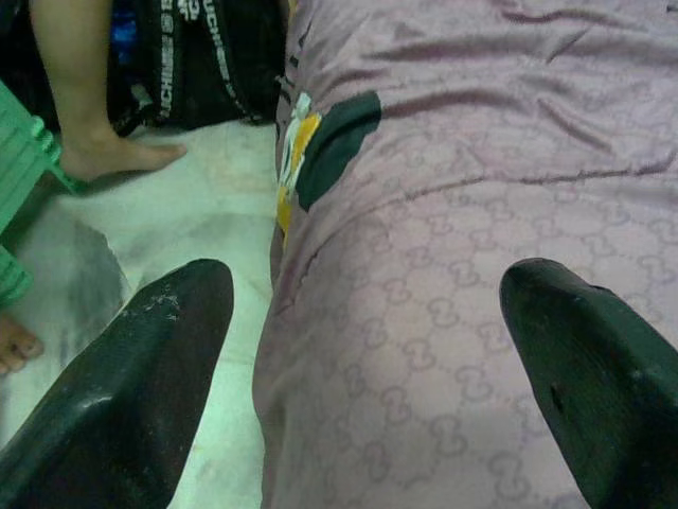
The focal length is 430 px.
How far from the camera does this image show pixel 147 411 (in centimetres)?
6.0

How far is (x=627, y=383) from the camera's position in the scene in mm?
58

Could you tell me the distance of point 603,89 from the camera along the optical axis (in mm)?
292

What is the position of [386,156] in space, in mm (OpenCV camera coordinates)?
(28, -64, 281)

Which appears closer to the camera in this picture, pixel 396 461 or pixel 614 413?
pixel 614 413

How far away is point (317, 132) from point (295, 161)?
0.063m

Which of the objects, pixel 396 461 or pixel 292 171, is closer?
pixel 396 461

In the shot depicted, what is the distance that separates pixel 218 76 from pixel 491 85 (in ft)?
2.575

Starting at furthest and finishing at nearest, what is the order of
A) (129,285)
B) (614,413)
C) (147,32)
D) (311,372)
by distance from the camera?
1. (147,32)
2. (129,285)
3. (311,372)
4. (614,413)

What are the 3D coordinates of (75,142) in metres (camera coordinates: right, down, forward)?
(-0.491, -0.205, 0.785)

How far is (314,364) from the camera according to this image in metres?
0.231

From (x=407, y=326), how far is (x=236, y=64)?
0.903 m

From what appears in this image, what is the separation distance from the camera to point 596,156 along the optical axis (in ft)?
0.832

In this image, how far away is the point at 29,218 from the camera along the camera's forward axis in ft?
2.822

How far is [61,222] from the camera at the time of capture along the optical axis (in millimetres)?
851

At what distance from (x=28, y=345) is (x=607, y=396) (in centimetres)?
83.8

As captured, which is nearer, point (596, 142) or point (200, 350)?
point (200, 350)

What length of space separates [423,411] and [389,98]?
22.8 centimetres

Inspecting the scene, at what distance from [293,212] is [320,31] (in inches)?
8.55

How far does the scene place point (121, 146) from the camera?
0.843 metres

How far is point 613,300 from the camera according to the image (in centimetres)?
7.2

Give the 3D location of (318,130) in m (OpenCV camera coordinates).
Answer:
(-0.020, -0.101, 0.352)

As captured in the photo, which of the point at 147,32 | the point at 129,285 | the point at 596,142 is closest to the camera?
the point at 596,142
